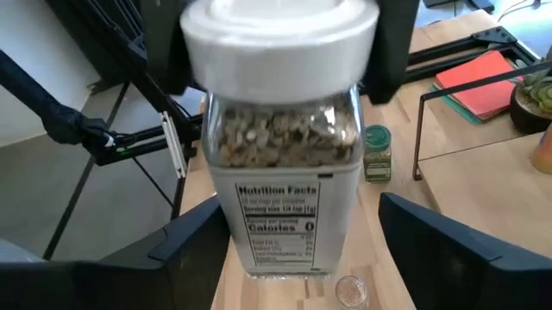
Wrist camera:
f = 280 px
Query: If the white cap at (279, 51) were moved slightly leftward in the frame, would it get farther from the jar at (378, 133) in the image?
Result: yes
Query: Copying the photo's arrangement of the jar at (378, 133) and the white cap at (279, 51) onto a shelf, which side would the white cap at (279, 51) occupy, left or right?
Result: left
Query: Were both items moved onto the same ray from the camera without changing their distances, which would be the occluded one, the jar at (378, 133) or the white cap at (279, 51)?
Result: the jar
